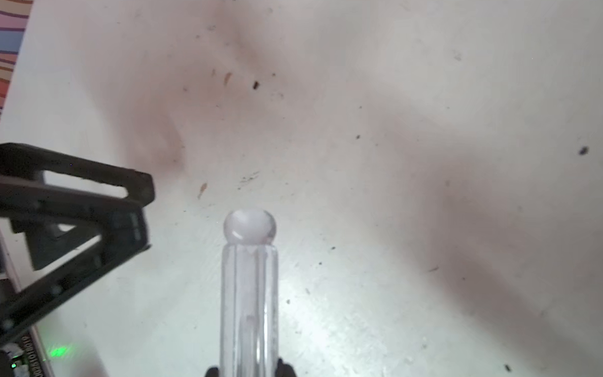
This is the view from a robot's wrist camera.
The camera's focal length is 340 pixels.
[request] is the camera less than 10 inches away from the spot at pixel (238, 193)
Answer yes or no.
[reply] Yes.
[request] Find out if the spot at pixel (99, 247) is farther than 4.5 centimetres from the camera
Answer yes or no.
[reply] Yes.
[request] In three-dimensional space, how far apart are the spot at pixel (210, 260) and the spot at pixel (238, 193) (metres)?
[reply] 0.042 metres.
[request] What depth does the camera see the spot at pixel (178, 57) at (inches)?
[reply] 8.6 inches.
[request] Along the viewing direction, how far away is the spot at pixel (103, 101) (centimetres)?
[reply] 25.8 centimetres.
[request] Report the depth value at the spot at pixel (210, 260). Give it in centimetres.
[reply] 19.6 centimetres.
